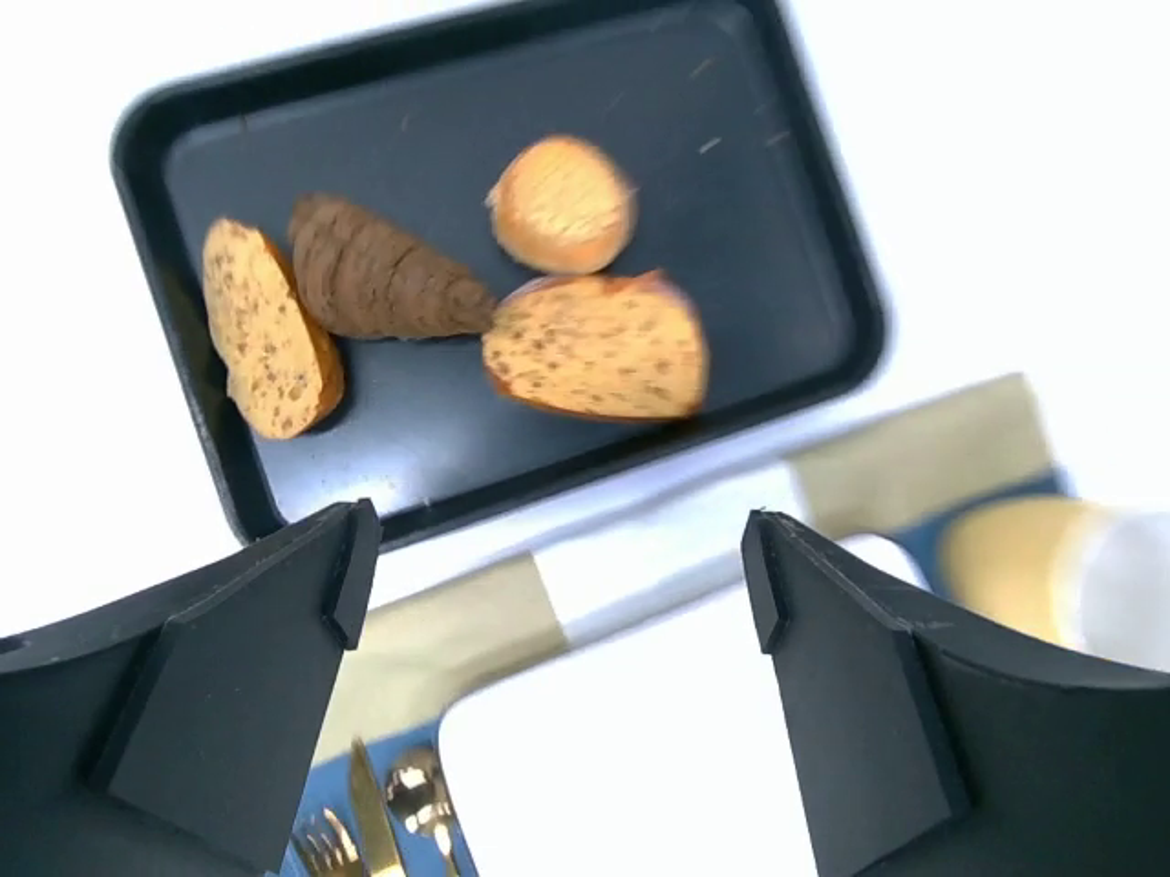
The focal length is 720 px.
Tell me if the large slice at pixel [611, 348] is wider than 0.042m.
Yes
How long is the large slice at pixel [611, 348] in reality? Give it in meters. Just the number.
0.108
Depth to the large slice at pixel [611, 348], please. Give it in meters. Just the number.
0.351
